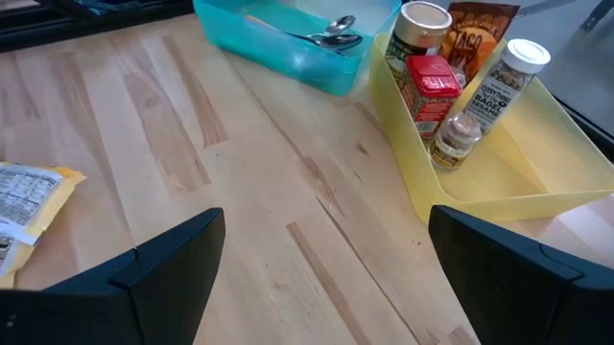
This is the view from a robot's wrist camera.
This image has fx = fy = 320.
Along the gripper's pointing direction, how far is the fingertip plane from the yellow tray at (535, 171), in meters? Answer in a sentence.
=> Along the tool axis, the yellow tray at (535, 171) sits beyond the tool tip by 0.255 m.
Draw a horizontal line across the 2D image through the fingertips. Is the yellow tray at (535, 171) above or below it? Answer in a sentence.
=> The yellow tray at (535, 171) appears above the fingertips in the 2D image.
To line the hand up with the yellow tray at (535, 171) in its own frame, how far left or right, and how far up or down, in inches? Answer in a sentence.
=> In the gripper frame, pointing the fingers straight at the yellow tray at (535, 171) calls for a shift of 10.4 in to the right and 3.0 in down.
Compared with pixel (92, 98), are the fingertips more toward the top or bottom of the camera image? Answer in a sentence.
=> The fingertips are closer to the bottom edge than pixel (92, 98).
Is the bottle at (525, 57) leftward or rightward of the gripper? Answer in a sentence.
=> The bottle at (525, 57) is positioned to the gripper's right.
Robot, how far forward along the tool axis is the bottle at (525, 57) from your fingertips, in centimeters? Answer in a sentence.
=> Only counting the approach direction, the bottle at (525, 57) is forward of the fingertip plane by 24.8 cm.
